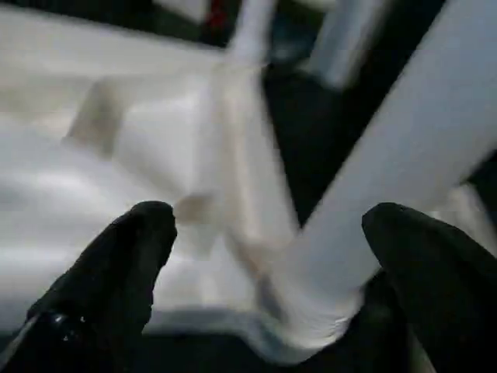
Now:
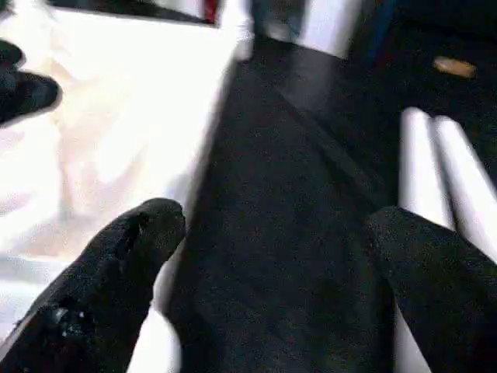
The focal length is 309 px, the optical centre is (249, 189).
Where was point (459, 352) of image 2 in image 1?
on the gripper
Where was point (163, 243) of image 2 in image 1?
on the gripper
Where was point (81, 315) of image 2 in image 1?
on the gripper
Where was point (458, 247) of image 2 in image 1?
on the gripper
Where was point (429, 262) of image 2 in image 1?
on the gripper
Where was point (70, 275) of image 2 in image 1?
on the gripper
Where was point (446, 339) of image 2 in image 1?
on the gripper
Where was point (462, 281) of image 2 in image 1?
on the gripper
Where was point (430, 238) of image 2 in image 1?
on the gripper
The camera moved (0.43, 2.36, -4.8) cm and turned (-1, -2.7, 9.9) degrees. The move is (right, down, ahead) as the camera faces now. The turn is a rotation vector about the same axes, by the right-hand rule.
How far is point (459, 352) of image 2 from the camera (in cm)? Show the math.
In image 1: it moves with the camera, so can't triangulate
Depth by eye ≈ 6.2 cm
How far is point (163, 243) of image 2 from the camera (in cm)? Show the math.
In image 1: it moves with the camera, so can't triangulate
Depth by eye ≈ 8.7 cm
